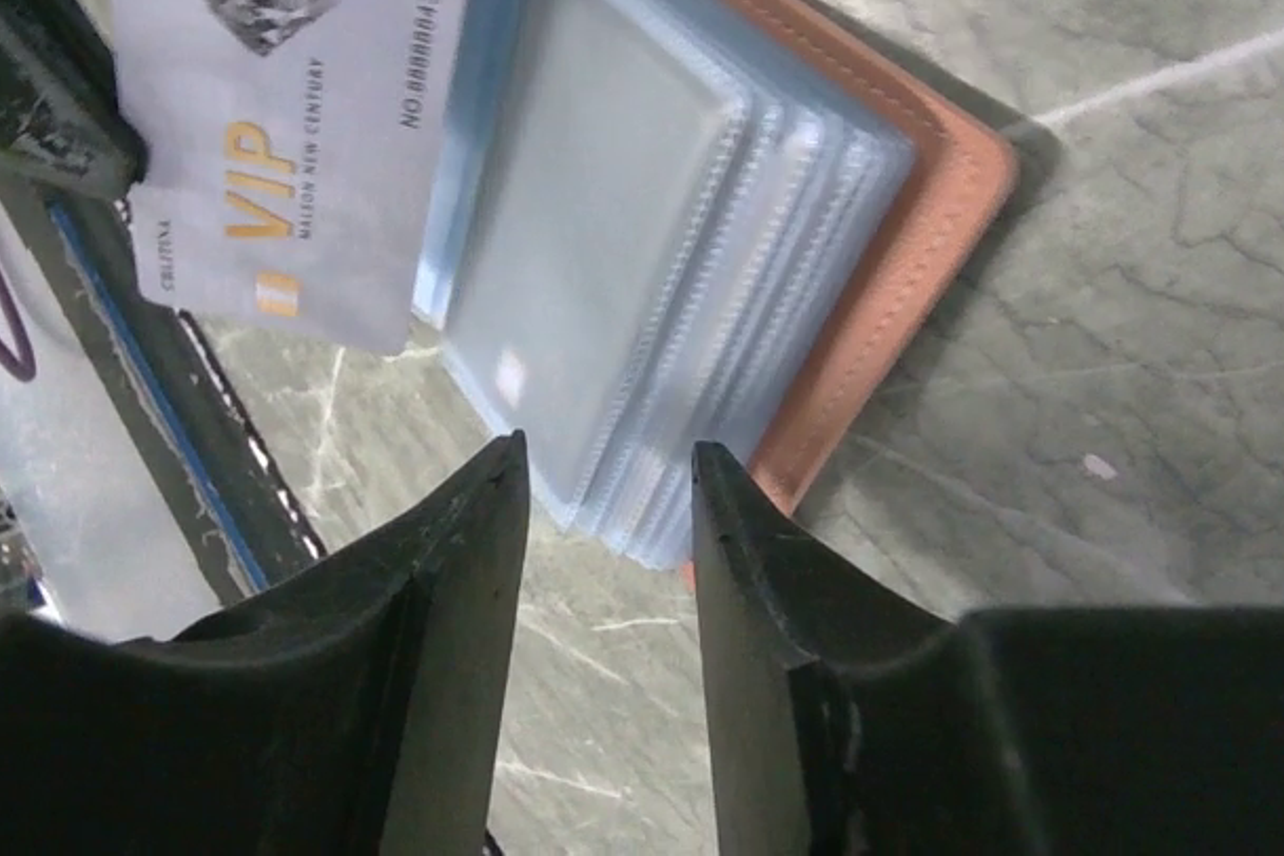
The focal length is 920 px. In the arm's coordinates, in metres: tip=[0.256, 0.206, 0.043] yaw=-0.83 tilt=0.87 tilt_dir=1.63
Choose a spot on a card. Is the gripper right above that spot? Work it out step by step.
Card: at (285, 32)
Going straight down, the gripper lands at: (649, 439)
Error right in the picture: about -0.052 m
Error up in the picture: about 0.066 m
Picture right, in the arm's axes = (cos(yaw), sin(yaw)) = (cos(-0.83), sin(-0.83)) = (0.675, -0.738)
Picture up, in the arm's axes = (-sin(yaw), cos(yaw)) = (0.738, 0.675)
Move = error right * picture right + error up * picture up = -0.052 * (0.675, -0.738) + 0.066 * (0.738, 0.675) = (0.014, 0.083) m
New position = tip + move = (0.256, 0.206) + (0.014, 0.083) = (0.270, 0.289) m
Distance to move = sqrt(0.014^2 + 0.083^2) = 0.084 m
Lined up (within 0.02 m)? 0.084 >= 0.02, so no
